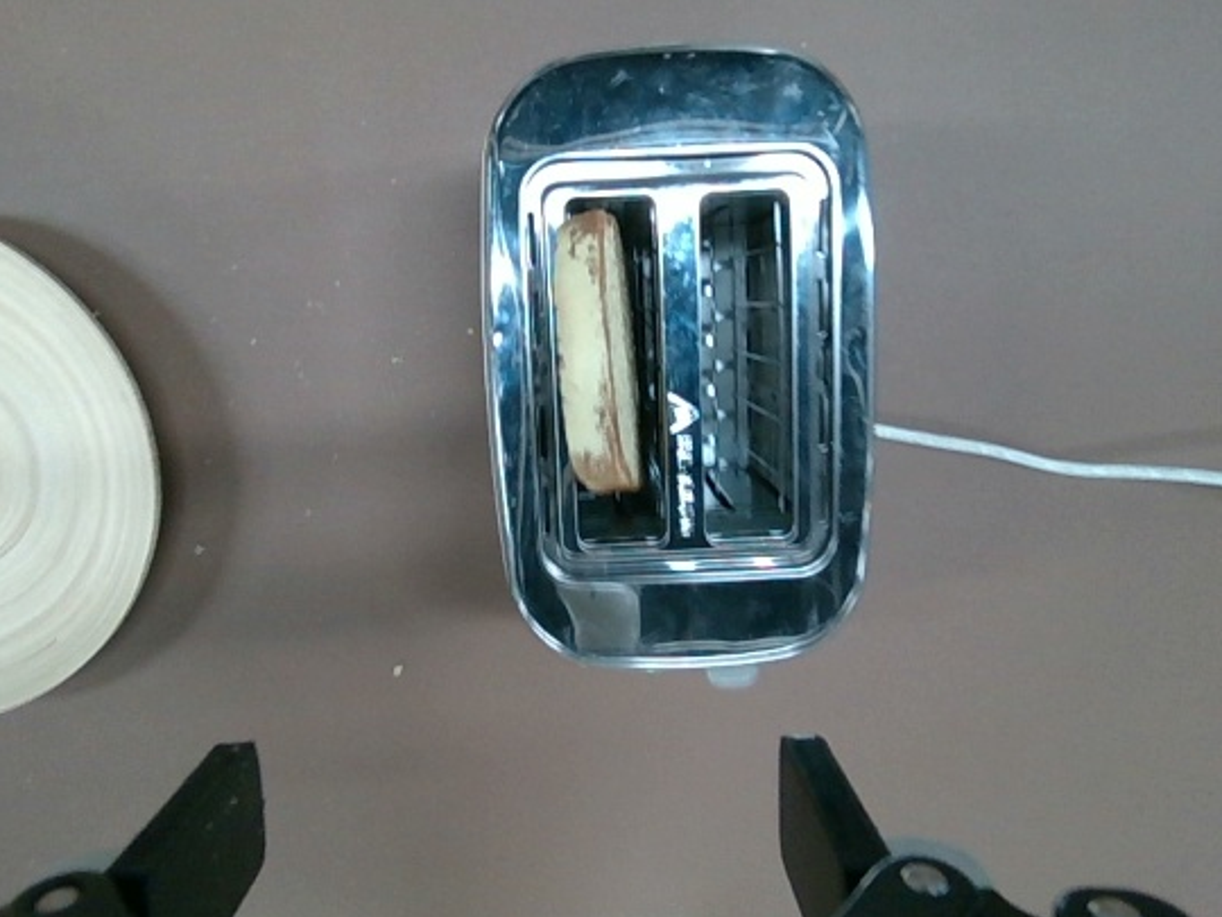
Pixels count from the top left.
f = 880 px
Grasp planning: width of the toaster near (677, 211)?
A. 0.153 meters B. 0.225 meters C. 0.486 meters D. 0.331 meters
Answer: A
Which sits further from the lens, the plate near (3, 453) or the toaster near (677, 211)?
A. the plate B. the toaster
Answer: A
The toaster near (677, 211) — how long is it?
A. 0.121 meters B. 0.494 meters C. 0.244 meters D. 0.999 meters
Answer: C
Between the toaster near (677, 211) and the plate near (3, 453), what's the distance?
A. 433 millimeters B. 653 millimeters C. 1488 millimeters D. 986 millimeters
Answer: A
